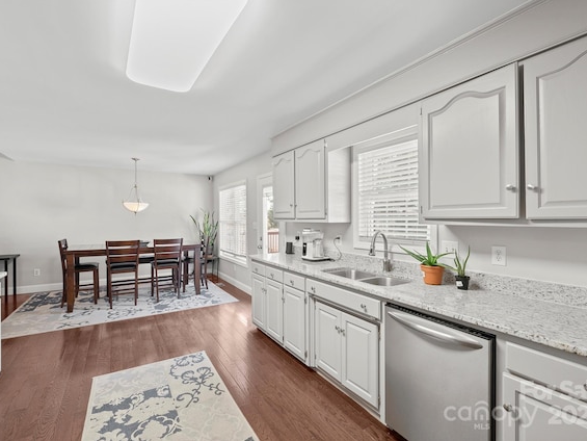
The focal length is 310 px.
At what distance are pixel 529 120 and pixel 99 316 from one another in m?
4.98

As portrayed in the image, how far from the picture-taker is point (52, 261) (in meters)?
5.67

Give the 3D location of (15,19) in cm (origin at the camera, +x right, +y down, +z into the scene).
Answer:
(-150, -108, 166)

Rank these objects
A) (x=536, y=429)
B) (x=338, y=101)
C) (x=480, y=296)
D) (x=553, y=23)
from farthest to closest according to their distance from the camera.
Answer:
1. (x=338, y=101)
2. (x=480, y=296)
3. (x=553, y=23)
4. (x=536, y=429)

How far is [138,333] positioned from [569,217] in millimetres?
3976

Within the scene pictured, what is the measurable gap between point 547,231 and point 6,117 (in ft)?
15.5

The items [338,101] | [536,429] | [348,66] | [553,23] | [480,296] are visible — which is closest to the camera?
[536,429]

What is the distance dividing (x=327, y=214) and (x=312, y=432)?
173cm

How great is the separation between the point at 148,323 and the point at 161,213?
3314 millimetres

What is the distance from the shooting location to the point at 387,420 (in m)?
1.88

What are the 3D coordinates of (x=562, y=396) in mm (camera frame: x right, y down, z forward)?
(1006, 658, 1144)

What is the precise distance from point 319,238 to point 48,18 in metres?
2.59

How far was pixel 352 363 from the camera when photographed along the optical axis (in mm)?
2142

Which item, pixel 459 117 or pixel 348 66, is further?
pixel 348 66

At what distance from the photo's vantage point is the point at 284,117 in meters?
3.24

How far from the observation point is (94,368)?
9.01 feet

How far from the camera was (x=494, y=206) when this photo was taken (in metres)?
1.63

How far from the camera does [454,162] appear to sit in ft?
5.97

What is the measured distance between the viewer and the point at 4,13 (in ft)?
5.29

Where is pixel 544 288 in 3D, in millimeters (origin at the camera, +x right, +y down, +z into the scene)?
(1370, 370, 1666)

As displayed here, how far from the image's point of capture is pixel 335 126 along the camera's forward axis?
9.40ft
